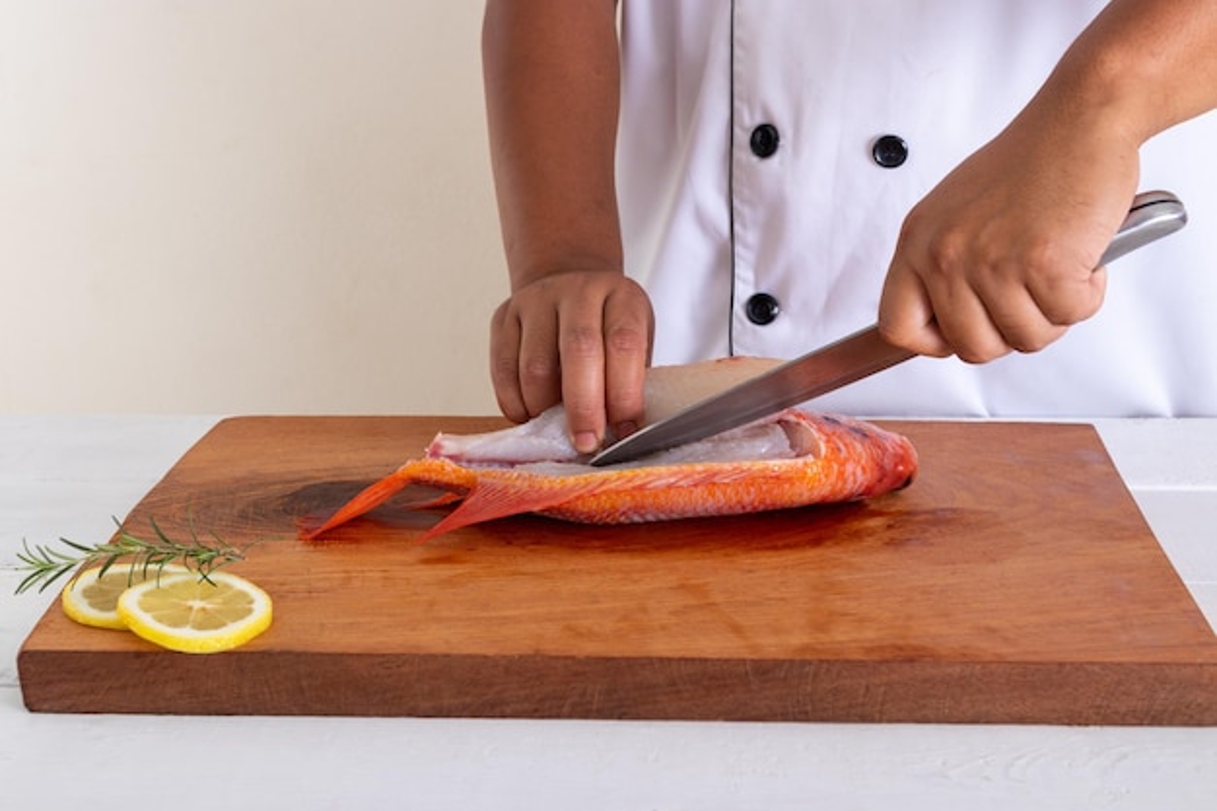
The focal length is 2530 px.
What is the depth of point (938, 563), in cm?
104.8
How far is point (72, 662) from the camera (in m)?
0.967
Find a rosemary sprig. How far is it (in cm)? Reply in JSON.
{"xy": [125, 549], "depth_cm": 104.0}
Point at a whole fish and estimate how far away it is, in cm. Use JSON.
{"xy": [656, 481], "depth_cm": 109.0}
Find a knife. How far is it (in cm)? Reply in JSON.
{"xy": [846, 360], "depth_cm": 108.4}
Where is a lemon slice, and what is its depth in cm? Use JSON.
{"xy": [197, 611], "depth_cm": 98.6}
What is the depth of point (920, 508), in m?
1.115
